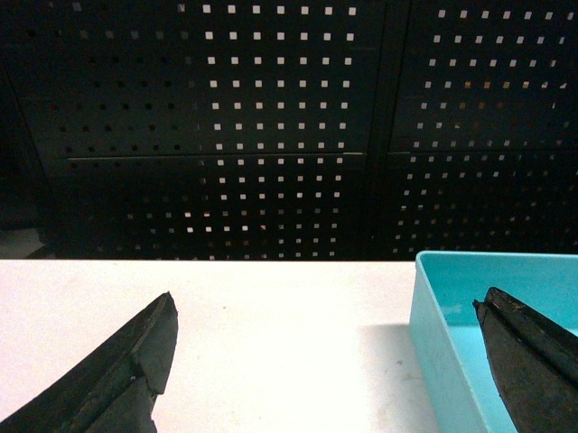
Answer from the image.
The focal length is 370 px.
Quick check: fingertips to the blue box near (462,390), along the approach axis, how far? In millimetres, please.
79 millimetres.

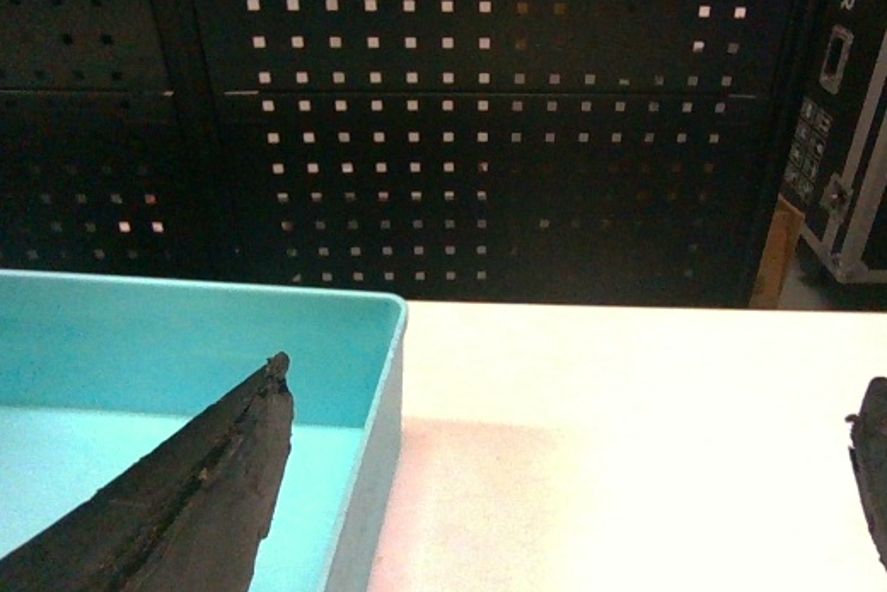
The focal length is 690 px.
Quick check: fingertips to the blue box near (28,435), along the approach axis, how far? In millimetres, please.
216 millimetres.

